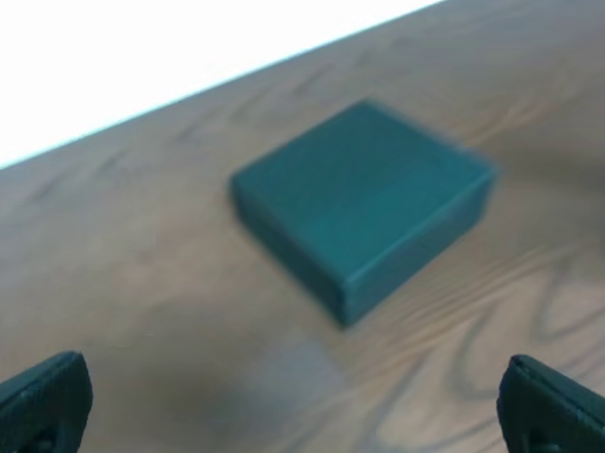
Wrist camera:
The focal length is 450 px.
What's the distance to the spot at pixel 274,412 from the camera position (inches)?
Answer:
15.3
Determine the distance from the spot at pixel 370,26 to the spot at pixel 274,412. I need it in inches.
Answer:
27.7
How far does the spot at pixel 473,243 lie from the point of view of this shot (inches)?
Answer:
19.4
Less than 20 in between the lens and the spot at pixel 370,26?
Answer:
nope
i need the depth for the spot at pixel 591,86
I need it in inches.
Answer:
26.2
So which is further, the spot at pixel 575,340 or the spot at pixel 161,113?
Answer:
spot at pixel 161,113
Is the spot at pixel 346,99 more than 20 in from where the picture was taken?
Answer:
yep
